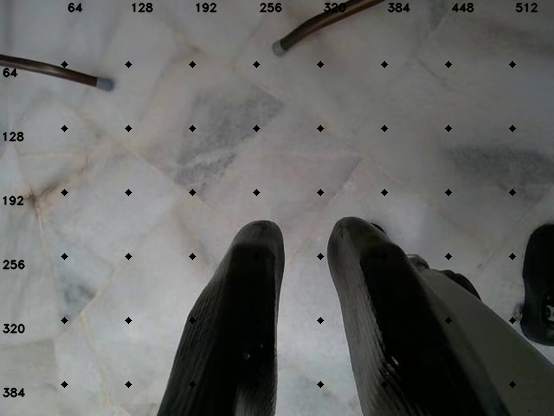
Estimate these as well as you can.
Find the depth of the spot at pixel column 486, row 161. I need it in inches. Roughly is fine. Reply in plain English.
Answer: Depth: 24 in.
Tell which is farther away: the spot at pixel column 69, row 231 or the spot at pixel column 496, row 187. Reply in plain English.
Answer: The spot at pixel column 69, row 231 is deeper.
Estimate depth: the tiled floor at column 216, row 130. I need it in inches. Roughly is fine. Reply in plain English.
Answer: It's roughly 28 in from the lens.
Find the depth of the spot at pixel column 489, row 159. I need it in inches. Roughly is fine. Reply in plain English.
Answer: Approximately 24 in.
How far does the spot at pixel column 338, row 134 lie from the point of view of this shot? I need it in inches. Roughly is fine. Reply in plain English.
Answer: Roughly 26 in.
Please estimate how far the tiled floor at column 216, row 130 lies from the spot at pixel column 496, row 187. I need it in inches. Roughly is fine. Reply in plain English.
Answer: I'd say 21 in.
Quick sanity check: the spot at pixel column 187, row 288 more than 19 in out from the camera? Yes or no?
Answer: yes
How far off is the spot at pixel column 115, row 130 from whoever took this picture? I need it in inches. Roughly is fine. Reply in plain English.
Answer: Close to 30 in.
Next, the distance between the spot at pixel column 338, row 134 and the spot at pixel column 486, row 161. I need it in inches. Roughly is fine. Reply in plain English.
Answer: My estimate is 10 in.
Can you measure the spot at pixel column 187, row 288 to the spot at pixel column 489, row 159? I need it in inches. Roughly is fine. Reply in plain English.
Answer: The distance is about 24 in.
